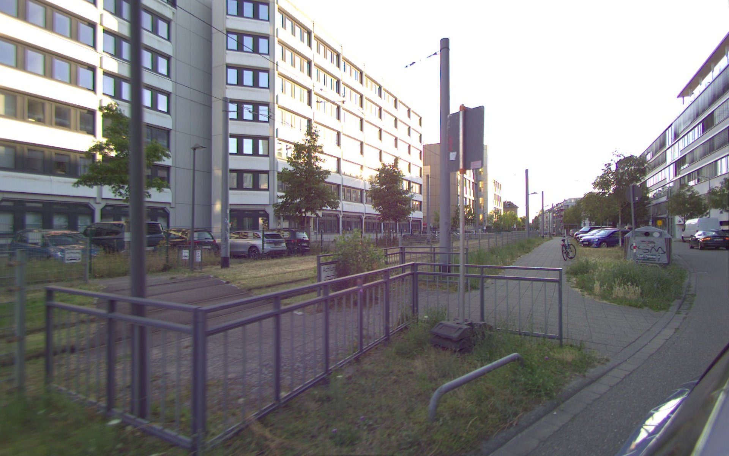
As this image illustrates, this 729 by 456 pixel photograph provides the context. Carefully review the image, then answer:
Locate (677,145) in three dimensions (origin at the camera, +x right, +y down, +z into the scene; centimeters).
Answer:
(5640, -1328, 6691)

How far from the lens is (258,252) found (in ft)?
60.4

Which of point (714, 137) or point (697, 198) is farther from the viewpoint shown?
point (714, 137)

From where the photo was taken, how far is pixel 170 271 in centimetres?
1322

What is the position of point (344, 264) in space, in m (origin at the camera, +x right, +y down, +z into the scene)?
(-0.28, 0.76, 7.33)

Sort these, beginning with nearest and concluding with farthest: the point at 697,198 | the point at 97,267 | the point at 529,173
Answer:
the point at 97,267, the point at 529,173, the point at 697,198

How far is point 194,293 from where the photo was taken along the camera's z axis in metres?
8.70

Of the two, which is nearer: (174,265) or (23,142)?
(174,265)

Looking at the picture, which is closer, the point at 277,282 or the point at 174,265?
the point at 277,282

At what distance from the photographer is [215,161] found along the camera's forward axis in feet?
116

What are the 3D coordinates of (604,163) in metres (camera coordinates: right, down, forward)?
(17.13, -4.07, 26.40)

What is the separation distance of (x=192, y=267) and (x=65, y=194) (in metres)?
19.6

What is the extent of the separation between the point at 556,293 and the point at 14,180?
30726 mm

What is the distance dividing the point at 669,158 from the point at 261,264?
8586cm

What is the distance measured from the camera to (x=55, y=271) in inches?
452

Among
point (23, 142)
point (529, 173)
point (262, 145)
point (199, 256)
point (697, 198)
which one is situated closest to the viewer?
point (199, 256)

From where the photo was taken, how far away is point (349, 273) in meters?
7.24

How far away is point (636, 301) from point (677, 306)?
2.28ft

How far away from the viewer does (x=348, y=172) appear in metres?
49.4

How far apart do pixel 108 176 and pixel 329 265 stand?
11521 millimetres

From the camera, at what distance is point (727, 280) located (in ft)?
36.3

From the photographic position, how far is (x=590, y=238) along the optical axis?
2792 centimetres

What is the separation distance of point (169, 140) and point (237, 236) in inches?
830
